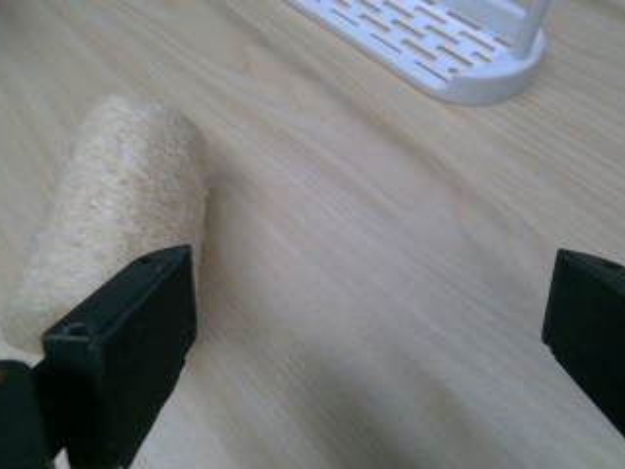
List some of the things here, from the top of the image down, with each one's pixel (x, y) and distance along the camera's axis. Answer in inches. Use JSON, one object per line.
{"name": "white plastic rack", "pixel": [458, 51], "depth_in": 8.5}
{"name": "beige loofah sponge", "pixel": [131, 184], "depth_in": 4.9}
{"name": "black plastic part", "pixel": [110, 366], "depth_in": 2.9}

